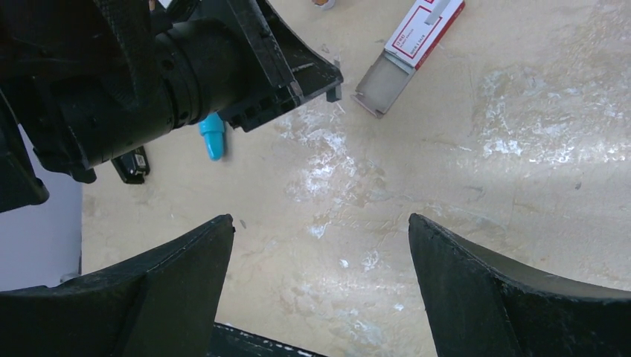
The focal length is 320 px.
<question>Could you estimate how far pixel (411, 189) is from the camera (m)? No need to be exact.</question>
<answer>0.31</answer>
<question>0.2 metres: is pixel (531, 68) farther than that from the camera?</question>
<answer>yes</answer>
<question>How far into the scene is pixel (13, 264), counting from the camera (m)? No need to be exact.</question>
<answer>0.59</answer>
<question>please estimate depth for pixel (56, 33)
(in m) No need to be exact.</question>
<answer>0.12</answer>
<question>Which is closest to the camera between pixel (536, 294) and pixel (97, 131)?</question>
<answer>pixel (536, 294)</answer>
